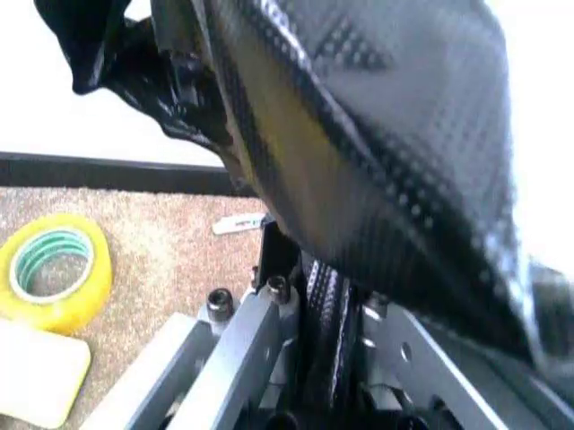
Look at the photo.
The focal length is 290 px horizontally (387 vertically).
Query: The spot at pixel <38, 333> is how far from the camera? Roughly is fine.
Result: Its depth is about 34 centimeters.
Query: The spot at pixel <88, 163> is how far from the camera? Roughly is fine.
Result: Its depth is about 45 centimeters.
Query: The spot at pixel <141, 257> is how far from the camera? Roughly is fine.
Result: Its depth is about 45 centimeters.
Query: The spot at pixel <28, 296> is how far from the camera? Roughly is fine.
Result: Its depth is about 34 centimeters.
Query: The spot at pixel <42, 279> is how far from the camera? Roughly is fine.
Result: Its depth is about 39 centimeters.
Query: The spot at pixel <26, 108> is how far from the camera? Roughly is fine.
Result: Its depth is about 38 centimeters.
